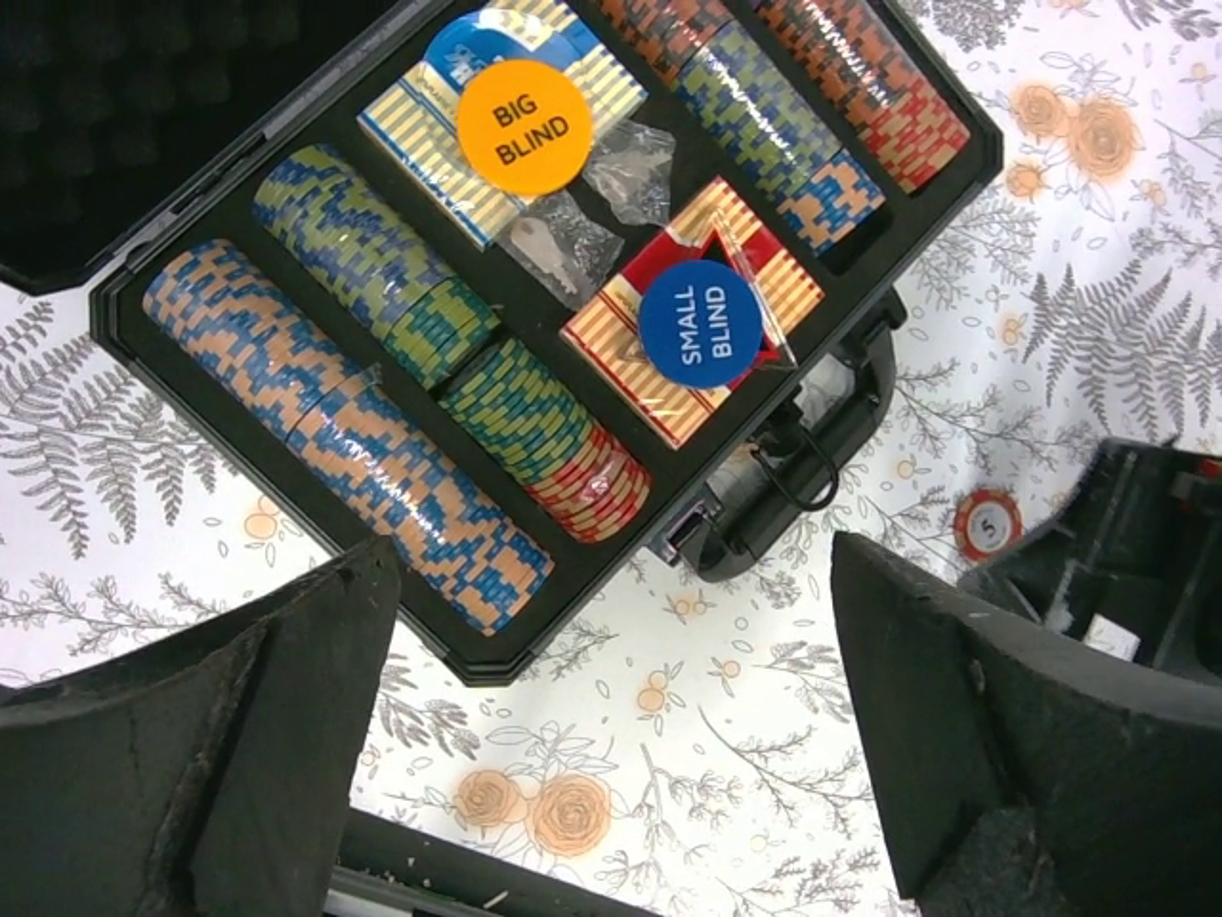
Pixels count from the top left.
[request] What would you say the width of the round orange button at pixel <524, 123> is? Tell me briefly.
[reply] 5 centimetres, roughly.
[request] Exceeds 6 centimetres in width: the round blue button at pixel <701, 323>? True or false?
[reply] False.
[request] the depth at the case at pixel <146, 163>? Answer in a sentence.
[reply] The depth is 25 centimetres.
[request] If you measured straight from the round blue button at pixel <701, 323> to the round orange button at pixel <524, 123> with a ruler, what would you get? Tell me briefly.
[reply] Around 10 centimetres.
